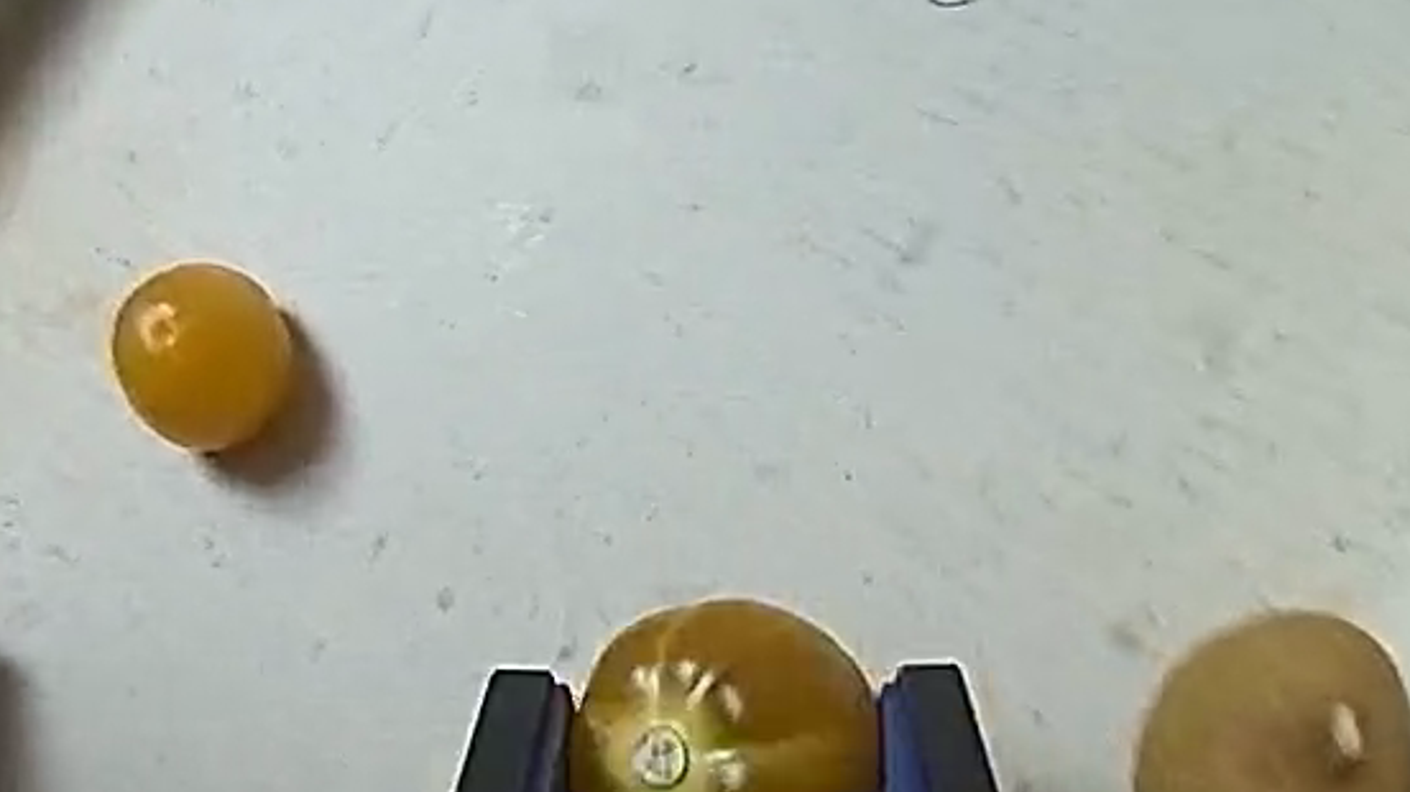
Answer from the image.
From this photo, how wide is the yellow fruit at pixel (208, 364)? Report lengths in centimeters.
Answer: 2.2
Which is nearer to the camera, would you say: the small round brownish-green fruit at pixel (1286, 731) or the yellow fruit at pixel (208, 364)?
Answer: small round brownish-green fruit
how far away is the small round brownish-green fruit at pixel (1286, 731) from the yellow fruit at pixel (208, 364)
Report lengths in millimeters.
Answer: 118
